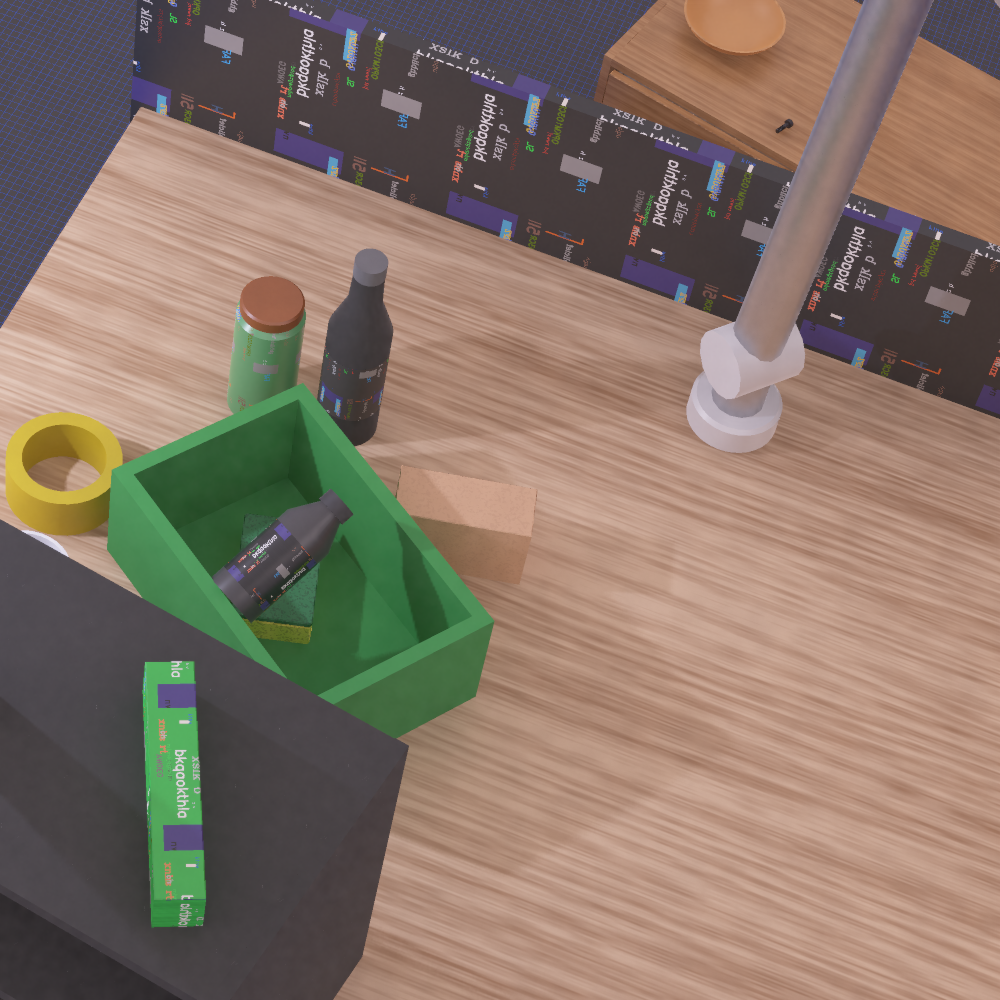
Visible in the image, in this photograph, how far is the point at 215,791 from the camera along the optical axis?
209.2 centimetres

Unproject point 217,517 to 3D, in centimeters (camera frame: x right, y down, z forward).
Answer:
(-25.9, 1.6, 264.6)

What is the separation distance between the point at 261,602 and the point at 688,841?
42.7cm

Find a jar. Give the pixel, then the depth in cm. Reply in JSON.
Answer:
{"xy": [266, 341], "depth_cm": 261.4}

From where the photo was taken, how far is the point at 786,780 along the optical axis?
2.57 m

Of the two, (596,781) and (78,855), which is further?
(596,781)

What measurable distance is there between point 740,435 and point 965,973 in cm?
57.2

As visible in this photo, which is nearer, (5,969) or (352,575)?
(5,969)

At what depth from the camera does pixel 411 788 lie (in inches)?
98.65

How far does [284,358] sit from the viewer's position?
2.64 metres

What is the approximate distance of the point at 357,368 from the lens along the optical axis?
2.63m

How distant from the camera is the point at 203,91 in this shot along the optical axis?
9.499 feet

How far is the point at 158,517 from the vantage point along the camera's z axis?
249.2 centimetres

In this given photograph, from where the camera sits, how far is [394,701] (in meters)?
2.47

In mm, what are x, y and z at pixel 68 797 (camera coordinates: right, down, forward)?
(-310, 214, 2072)

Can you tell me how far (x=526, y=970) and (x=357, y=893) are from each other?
9.35 inches

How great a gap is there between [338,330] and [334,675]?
31.2 centimetres
